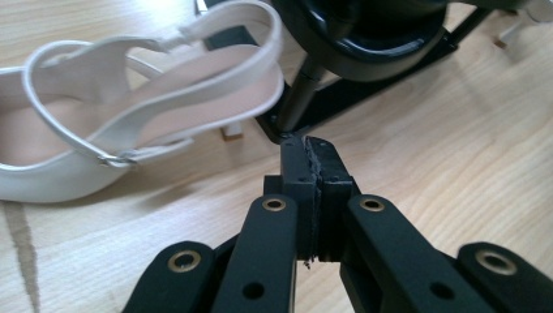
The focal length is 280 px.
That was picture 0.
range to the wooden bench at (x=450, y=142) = 279 millimeters
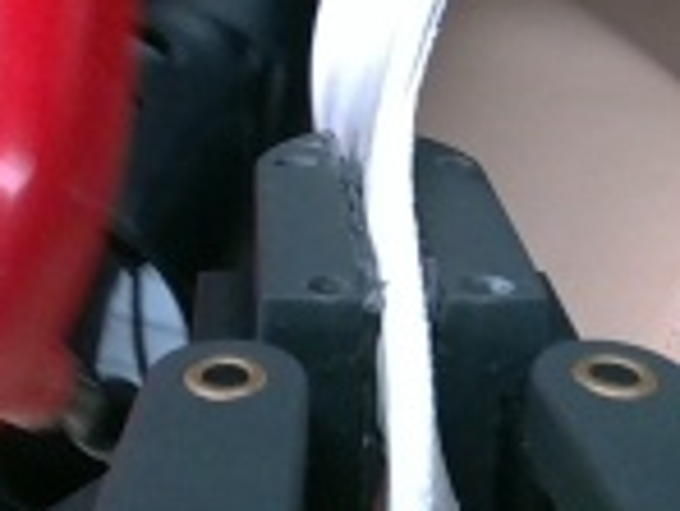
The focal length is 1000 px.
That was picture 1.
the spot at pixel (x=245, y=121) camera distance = 277 millimeters
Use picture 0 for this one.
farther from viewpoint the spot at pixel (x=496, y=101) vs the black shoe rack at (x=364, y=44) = the spot at pixel (x=496, y=101)
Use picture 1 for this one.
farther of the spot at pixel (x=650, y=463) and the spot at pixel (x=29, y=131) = the spot at pixel (x=29, y=131)
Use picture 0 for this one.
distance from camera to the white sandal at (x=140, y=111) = 140 millimeters
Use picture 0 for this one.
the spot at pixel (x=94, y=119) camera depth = 190 millimeters
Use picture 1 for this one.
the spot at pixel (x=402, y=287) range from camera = 87 millimeters
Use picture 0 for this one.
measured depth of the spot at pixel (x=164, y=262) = 59 millimeters
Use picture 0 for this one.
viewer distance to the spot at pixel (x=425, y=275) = 52 millimeters
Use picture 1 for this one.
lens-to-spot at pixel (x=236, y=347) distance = 77 millimeters
